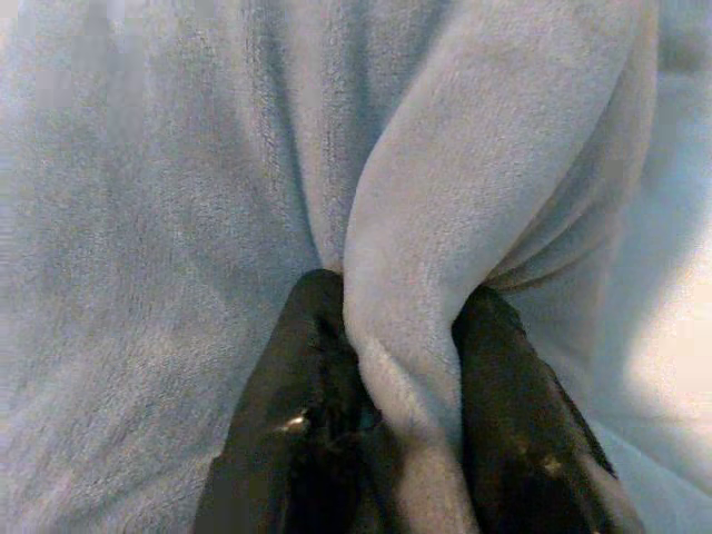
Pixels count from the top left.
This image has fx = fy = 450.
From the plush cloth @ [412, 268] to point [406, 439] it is 1.0in.
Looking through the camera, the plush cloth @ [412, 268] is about 2.7in away.
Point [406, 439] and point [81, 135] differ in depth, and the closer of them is point [406, 439].
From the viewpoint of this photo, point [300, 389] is 2.4in away.
